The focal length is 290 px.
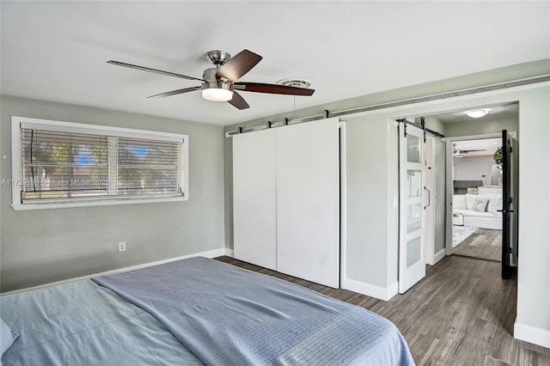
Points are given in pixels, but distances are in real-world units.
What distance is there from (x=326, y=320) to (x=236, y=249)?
11.4ft

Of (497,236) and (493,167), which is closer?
(497,236)

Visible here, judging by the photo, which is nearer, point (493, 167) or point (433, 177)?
point (433, 177)

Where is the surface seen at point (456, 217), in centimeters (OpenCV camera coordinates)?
(490, 94, 772)

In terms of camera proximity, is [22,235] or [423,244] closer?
[22,235]

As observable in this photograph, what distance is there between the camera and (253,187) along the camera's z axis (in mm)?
4562

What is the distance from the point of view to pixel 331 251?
360 centimetres

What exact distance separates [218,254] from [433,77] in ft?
13.6

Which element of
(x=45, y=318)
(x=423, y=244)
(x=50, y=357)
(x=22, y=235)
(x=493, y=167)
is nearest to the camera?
(x=50, y=357)

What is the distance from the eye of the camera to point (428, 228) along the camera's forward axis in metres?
4.48

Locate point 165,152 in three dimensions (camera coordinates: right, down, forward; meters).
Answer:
(-1.71, -0.48, 4.48)

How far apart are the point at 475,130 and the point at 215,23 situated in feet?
15.6

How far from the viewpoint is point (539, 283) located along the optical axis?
2.37 meters

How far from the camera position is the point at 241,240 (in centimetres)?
480

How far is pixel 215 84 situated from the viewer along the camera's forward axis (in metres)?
2.04

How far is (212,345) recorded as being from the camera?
133 cm

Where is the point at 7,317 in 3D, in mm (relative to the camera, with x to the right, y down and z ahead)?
(-1532, 770, 1638)

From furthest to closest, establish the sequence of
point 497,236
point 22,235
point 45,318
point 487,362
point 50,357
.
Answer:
point 497,236 → point 22,235 → point 487,362 → point 45,318 → point 50,357

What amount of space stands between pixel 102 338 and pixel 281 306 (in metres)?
0.95

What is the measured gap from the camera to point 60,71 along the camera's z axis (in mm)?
2551

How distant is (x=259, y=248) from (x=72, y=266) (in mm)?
2467

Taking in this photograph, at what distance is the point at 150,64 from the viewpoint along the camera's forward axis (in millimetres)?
2426

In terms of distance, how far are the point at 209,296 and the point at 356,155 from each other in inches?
93.2
